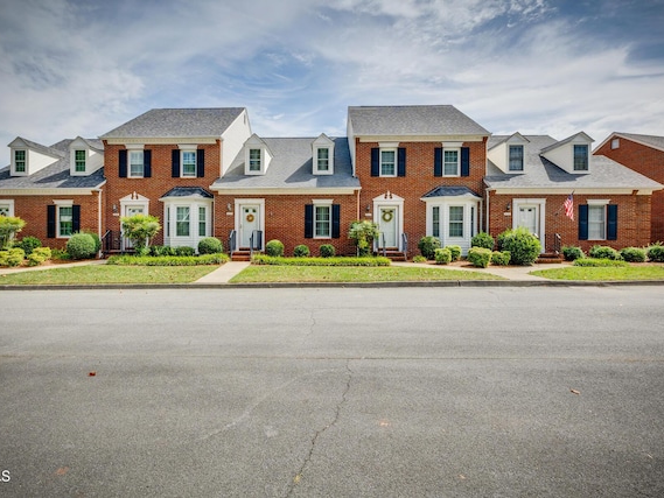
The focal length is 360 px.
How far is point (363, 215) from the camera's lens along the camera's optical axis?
1985 centimetres

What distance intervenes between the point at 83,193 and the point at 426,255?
61.6ft

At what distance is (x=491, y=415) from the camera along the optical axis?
336 cm

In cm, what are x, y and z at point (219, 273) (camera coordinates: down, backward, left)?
(91, -1346, 420)

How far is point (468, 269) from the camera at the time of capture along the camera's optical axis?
47.6ft

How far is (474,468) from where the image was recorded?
262 centimetres

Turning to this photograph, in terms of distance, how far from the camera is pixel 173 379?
415 cm

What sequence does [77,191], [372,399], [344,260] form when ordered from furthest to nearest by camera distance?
[77,191]
[344,260]
[372,399]

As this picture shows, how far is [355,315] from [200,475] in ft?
16.9

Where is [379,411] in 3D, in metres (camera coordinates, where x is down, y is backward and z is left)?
(1.53, -3.44, -0.45)

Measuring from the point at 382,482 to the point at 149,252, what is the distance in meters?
18.9

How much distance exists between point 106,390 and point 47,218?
20.9 meters

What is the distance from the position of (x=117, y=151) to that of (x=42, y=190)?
4.43m

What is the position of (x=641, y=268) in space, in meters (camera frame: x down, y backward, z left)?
(0.78, -14.71, -12.25)

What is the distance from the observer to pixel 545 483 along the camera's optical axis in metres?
2.47

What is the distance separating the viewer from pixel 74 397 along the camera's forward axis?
12.0 ft

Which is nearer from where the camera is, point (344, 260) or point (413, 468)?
point (413, 468)

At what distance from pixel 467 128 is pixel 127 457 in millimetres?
21439

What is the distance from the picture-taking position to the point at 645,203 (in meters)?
19.5

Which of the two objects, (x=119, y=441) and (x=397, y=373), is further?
(x=397, y=373)

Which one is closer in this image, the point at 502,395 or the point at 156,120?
the point at 502,395

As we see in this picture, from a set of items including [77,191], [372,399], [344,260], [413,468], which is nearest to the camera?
[413,468]

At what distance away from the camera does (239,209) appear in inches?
769
